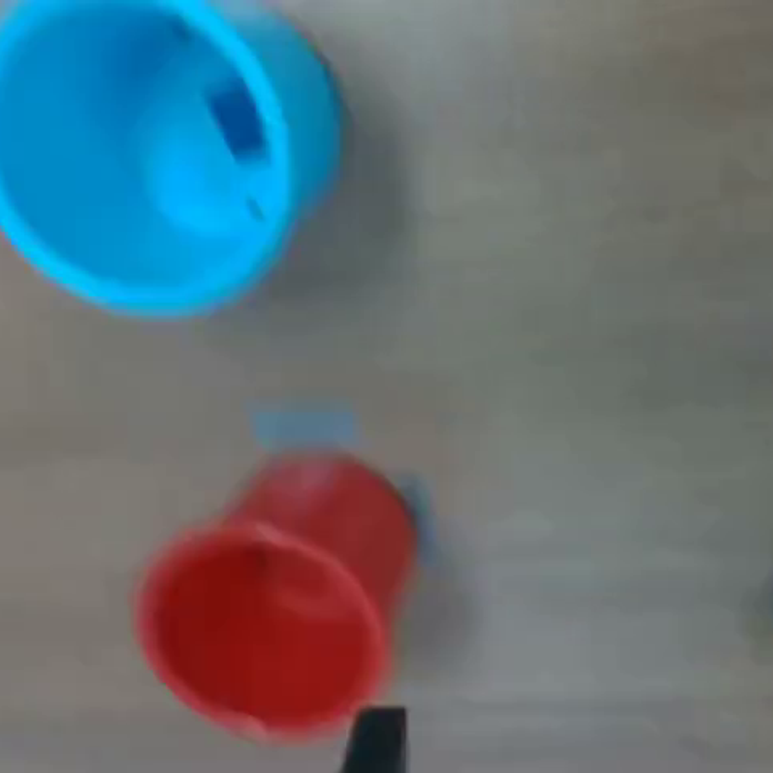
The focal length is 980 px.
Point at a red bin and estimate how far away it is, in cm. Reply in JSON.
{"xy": [268, 607], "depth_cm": 41.9}
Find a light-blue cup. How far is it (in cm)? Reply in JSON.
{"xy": [157, 137], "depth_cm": 34.7}
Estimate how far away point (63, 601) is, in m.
0.456
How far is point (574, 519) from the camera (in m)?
0.394
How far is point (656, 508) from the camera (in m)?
0.386
